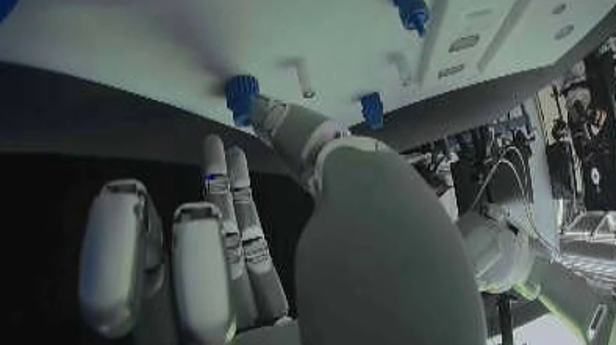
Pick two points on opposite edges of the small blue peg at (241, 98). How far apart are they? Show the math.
Real size ≈ 2.7 cm
Edges: (241, 75), (241, 125)
Size in the image = 125 - 75 = 50 px
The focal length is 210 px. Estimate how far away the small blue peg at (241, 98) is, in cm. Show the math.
Depth = focal length · real size / size in the image = 210 · 2.7 / 50 = 11.3 cm
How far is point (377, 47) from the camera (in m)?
0.123
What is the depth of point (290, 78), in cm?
14.0
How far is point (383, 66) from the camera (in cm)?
14.6
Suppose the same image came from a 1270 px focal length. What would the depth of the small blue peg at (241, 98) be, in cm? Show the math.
Depth = focal length · real size / size in the image = 1270 · 2.7 / 50 = 68.6 cm
